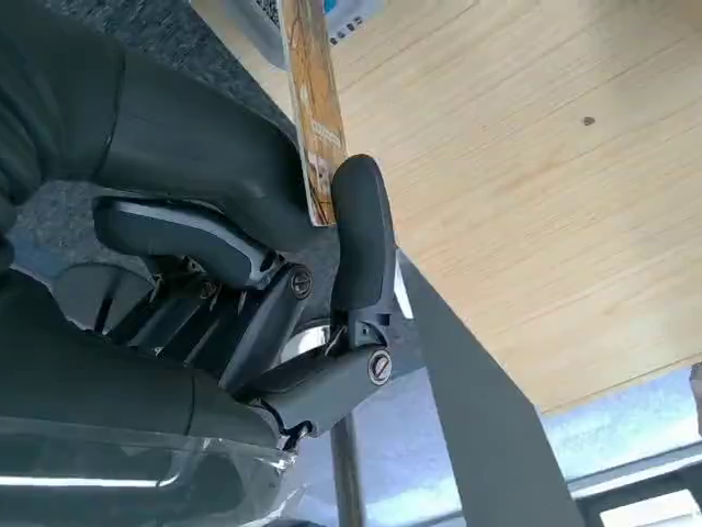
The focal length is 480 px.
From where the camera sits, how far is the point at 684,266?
32.8cm

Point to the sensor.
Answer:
(358, 12)

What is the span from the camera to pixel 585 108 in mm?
234

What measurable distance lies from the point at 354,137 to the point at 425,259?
0.09 meters

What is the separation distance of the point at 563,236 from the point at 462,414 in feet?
2.68

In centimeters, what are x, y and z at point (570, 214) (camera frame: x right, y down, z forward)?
(12.8, -2.8, 27.9)

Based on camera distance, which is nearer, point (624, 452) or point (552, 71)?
point (552, 71)

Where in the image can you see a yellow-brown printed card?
(305, 105)

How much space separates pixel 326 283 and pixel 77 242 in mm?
638

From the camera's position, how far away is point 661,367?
42.7cm

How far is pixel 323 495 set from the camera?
2.42 meters

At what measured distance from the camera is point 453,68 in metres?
0.21

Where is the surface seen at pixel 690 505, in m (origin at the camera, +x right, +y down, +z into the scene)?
(1.846, 1.318, 2.590)

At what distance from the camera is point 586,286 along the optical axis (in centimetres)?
32.8

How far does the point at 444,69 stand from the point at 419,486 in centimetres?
261.0

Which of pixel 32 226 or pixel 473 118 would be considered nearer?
pixel 473 118

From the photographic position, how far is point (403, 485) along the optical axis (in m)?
2.46

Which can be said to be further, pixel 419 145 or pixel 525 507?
pixel 525 507

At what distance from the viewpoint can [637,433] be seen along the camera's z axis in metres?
2.35
